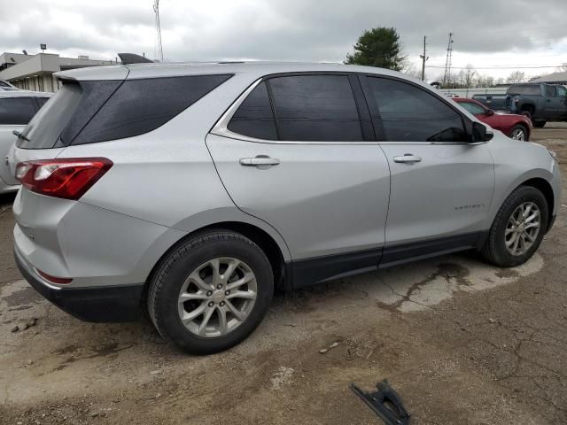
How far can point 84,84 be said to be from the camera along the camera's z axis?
2580mm

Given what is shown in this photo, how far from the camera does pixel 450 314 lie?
340 centimetres

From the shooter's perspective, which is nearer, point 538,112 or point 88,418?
point 88,418

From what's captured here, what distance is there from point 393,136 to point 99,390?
248 centimetres

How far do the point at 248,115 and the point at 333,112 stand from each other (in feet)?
2.10

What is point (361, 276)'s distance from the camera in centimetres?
409

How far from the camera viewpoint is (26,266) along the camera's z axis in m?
2.72

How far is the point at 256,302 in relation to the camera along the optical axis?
290cm

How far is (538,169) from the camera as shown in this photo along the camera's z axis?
4090 millimetres

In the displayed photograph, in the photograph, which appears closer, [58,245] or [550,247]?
[58,245]

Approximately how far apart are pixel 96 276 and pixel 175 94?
1110 mm

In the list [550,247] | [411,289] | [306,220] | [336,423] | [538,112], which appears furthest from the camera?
[538,112]

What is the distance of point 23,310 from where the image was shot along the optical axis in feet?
11.5

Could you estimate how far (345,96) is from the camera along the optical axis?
127 inches

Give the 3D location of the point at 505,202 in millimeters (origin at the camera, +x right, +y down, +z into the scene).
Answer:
(1898, -87, 3990)

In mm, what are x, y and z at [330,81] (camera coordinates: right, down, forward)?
(325, -903, 3201)

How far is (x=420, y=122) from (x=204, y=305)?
2096 millimetres

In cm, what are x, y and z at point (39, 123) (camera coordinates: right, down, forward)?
(-147, -54, 281)

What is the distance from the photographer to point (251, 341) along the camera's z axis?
120 inches

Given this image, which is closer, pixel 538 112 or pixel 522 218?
pixel 522 218

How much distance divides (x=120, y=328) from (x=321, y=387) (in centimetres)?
149

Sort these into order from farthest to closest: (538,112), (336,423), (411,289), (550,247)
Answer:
(538,112), (550,247), (411,289), (336,423)

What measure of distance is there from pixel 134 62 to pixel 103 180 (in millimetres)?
1096
